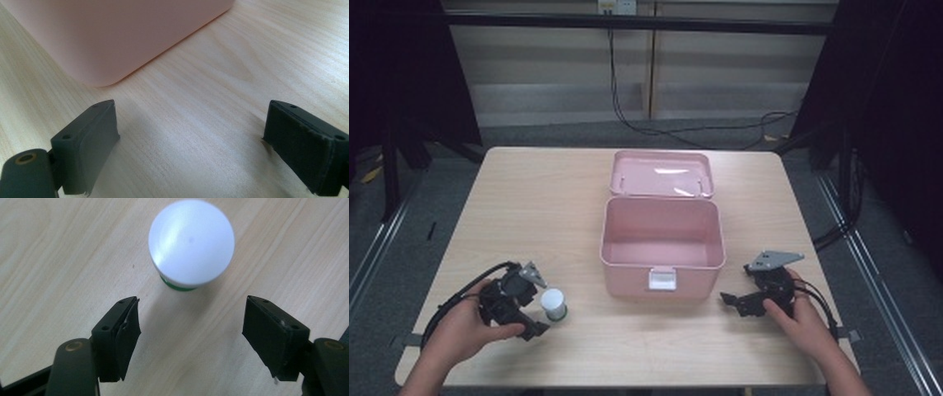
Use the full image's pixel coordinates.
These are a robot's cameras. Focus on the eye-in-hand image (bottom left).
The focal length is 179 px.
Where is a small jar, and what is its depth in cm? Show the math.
Location: (191, 243)
Endpoints: (151, 260), (230, 225)
Size in pixels = √((230 − 151)² + (260 − 225)²) = 86 px
Actual size ≈ 4.3 cm
Distance from the camera = focal length × actual size ÷ size in pixels = 179 × 4.3 ÷ 86 = 8.9 cm
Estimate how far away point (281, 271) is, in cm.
14.1
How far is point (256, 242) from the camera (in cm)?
14.0
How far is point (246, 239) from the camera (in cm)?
14.0
